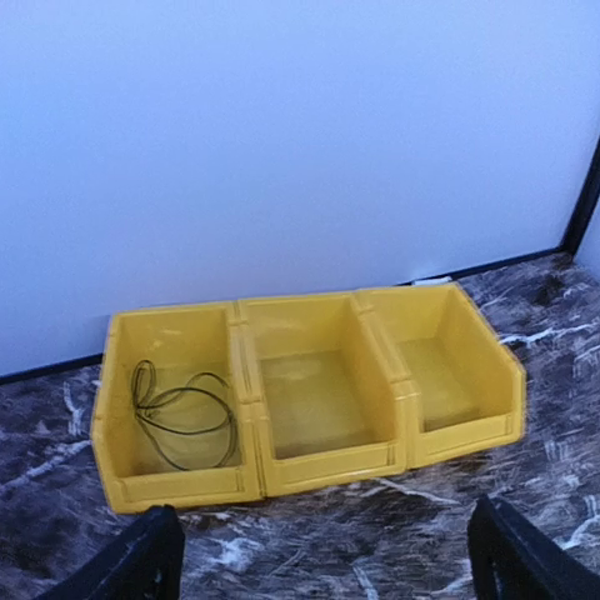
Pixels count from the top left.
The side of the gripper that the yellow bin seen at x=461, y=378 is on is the right.
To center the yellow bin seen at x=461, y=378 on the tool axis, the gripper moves 0.153m right and 0.168m down.
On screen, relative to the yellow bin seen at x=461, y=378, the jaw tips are lower.
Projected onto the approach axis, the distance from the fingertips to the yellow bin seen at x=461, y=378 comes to 0.309m.
